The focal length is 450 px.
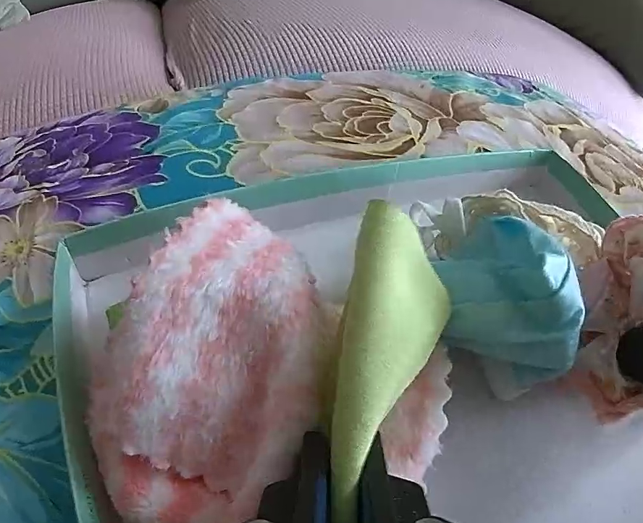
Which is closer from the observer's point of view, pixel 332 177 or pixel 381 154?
pixel 332 177

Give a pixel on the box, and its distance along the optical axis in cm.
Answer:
(66,340), 14.9 cm

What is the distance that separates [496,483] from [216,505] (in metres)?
0.105

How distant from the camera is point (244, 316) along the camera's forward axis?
13.2 cm

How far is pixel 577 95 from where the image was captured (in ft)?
1.708

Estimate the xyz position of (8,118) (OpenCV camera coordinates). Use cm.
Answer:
(-28.7, -14.5, 32.3)

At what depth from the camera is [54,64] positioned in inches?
15.69

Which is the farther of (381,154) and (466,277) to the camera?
(381,154)

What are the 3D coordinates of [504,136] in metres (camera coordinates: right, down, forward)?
(0.143, -0.104, 0.325)

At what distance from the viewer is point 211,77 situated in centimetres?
42.0

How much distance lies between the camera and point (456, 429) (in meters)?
0.160

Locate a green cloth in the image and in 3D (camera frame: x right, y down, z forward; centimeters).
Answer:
[381,332], at (1.6, 1.9, 11.9)

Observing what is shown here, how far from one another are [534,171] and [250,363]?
0.228 m

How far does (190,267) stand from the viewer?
139 millimetres

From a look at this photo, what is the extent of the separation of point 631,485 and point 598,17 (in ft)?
2.965

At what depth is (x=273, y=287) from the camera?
0.135m

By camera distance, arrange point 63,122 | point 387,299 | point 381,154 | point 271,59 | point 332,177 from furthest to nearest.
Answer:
point 271,59
point 63,122
point 381,154
point 332,177
point 387,299

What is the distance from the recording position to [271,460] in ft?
0.381

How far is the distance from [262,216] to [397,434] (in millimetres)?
122
